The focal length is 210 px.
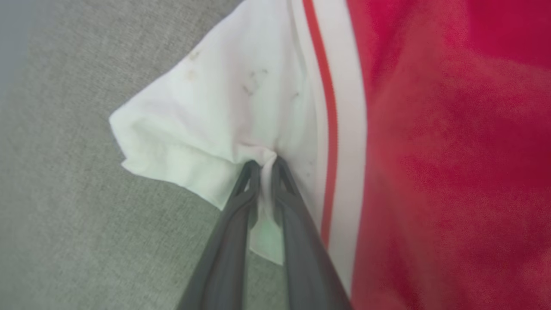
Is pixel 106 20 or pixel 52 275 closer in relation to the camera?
pixel 106 20

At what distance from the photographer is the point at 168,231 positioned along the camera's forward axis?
0.290 ft

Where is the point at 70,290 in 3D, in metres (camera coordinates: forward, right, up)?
(0.095, -0.099, -0.069)

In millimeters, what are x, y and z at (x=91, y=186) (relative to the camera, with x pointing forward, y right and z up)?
(88, -79, -16)

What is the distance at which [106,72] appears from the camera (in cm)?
8.0

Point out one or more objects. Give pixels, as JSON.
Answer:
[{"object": "white sleeve", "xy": [206, 116]}]

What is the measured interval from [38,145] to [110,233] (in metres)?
0.05

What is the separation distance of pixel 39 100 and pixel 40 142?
0.059ft

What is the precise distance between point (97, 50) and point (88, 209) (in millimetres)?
66

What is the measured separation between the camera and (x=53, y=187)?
0.09 metres

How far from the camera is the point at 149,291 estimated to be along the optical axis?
90 mm

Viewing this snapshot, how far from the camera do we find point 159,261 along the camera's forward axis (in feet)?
0.29

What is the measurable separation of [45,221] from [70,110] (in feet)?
0.18

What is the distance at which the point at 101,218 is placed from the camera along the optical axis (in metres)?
0.09

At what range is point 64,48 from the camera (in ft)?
0.26

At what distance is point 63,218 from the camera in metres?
0.09
